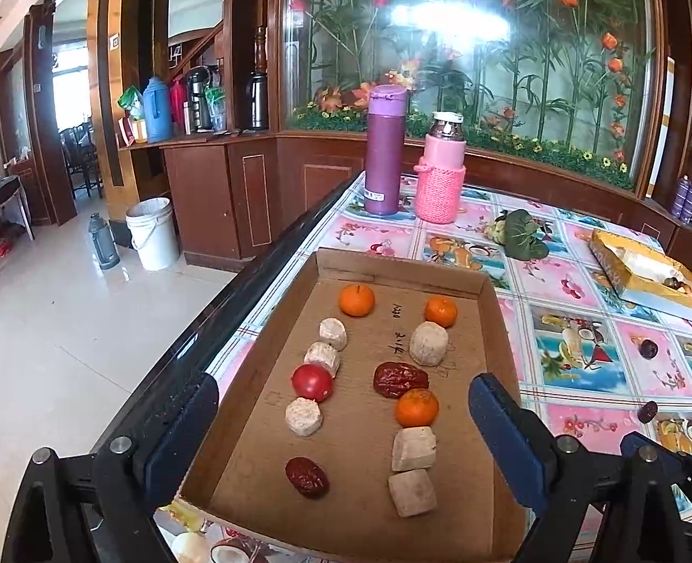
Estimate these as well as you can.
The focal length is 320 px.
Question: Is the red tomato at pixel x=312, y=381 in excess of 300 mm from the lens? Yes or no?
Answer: No

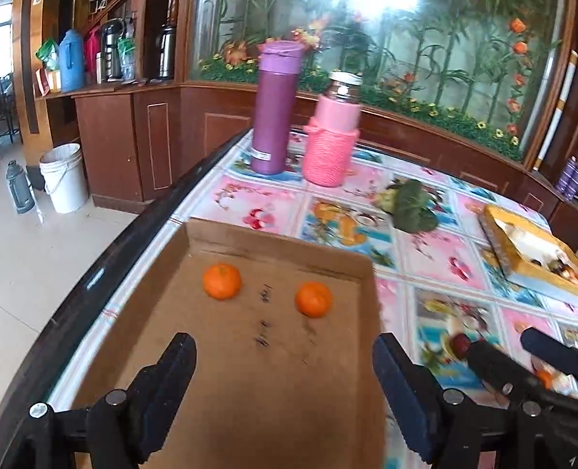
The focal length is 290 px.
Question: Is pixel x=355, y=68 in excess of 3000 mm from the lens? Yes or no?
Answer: No

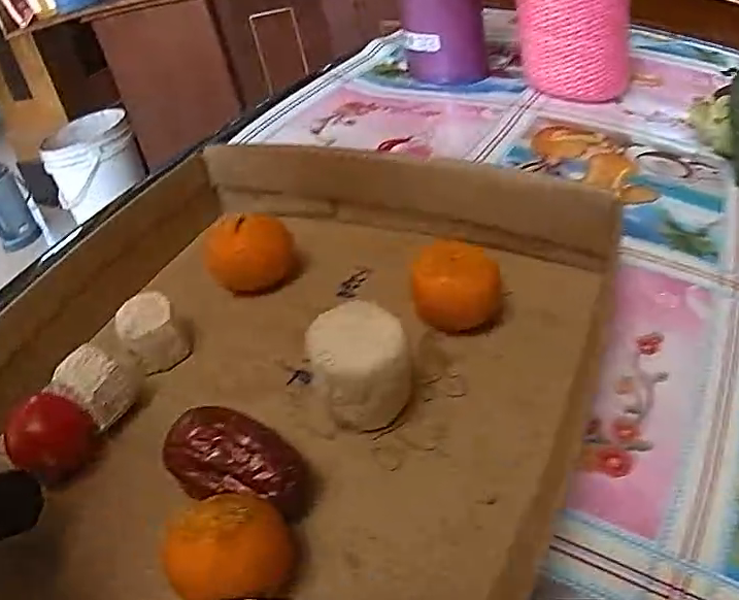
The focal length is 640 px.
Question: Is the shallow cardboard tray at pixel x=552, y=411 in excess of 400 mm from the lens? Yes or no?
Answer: No

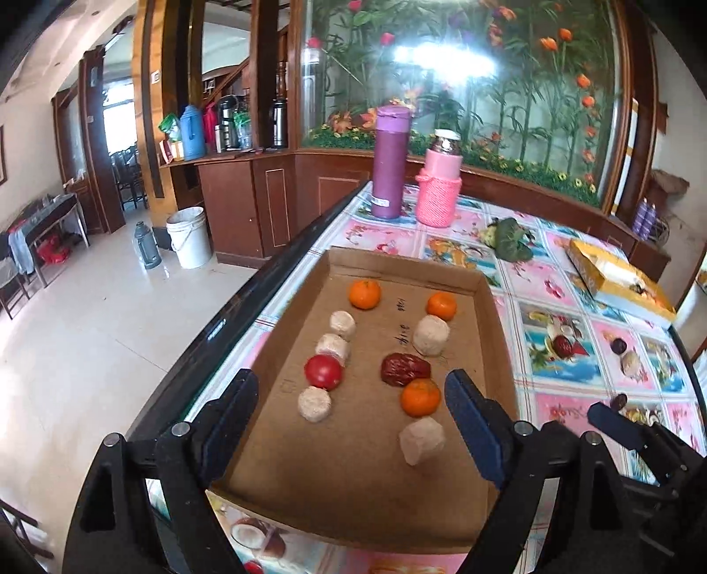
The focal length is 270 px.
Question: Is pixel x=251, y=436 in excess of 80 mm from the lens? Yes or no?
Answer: Yes

